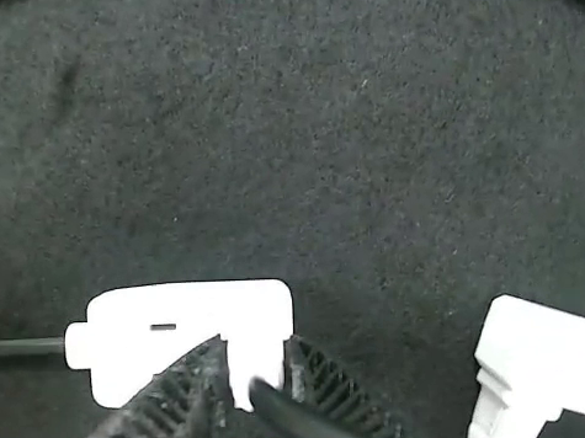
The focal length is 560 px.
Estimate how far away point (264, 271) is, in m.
0.151
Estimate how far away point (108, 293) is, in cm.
14.8
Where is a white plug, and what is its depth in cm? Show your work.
Position in the image: (138, 331)
Edges: (65, 345), (283, 345)
Size in the image = 283 - 65 = 218 px
Physical size: about 5.1 cm
Distance from the camera = focal length * physical size / size in the image = 560 * 5.1 / 218 = 13.1 cm
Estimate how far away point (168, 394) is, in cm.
11.0
